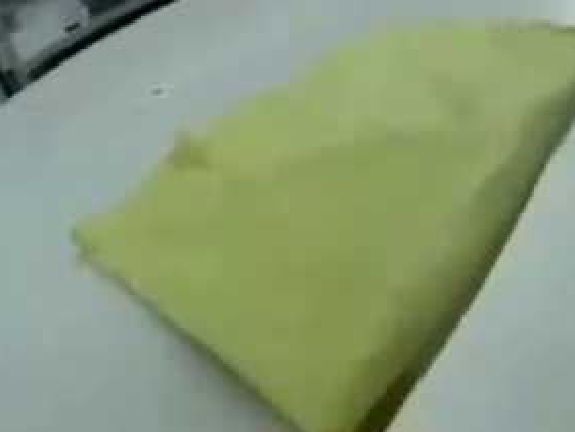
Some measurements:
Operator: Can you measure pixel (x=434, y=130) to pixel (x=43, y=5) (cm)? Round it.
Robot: 225
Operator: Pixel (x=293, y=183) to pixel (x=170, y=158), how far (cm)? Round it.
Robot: 11
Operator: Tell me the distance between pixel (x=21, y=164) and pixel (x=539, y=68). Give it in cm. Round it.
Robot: 50
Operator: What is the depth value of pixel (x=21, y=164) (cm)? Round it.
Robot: 42
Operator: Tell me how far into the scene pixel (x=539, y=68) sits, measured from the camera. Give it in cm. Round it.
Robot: 27
